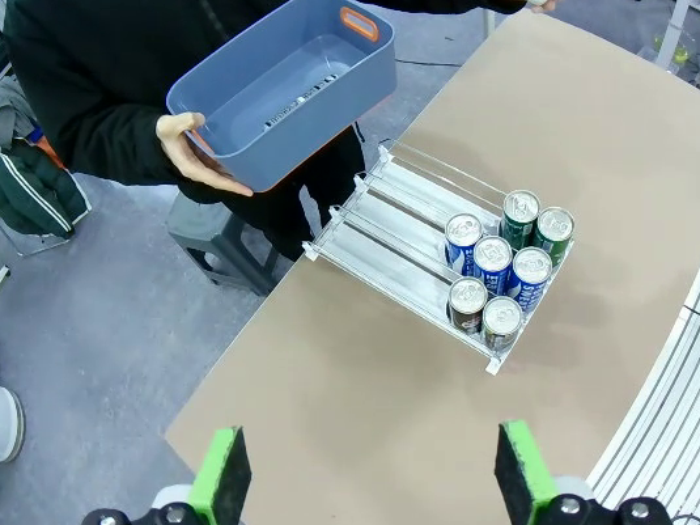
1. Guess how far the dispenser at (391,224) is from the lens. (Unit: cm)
Depth: 80.5cm.
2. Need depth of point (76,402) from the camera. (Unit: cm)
Its depth is about 184.1cm.
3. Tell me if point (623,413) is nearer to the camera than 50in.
yes
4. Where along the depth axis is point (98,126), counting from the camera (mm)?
Looks like 628mm.
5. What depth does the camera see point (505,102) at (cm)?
85.1cm.
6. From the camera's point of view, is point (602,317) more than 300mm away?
yes
